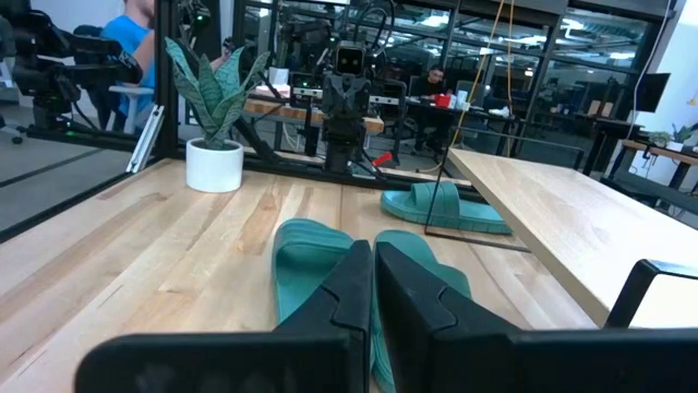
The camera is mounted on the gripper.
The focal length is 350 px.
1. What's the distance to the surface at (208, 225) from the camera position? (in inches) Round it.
20in.
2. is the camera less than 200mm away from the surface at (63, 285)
Nope.
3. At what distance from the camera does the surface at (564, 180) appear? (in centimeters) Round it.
46cm.
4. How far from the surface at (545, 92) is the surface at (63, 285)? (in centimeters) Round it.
535cm.
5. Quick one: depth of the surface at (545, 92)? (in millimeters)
4621mm.
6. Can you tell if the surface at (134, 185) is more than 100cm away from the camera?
Nope.
